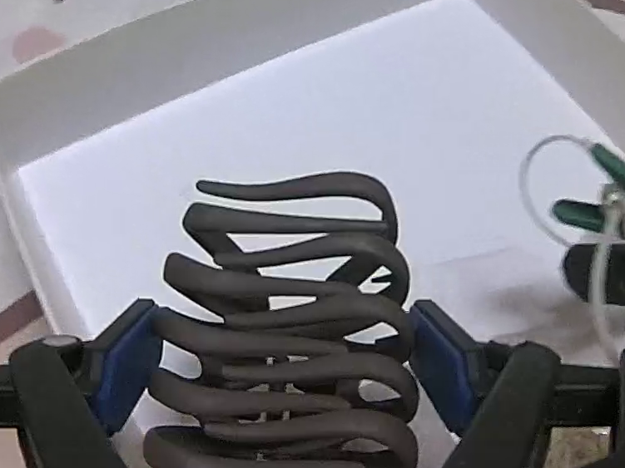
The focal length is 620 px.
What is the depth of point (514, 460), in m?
0.07
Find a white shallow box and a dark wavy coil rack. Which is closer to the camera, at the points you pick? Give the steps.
White shallow box: at (417, 62), depth ≈ 30.8 cm
Dark wavy coil rack: at (278, 407), depth ≈ 12.3 cm
Depths: 12.3 < 30.8
Closer: dark wavy coil rack
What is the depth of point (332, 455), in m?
0.12
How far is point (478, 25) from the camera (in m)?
0.33
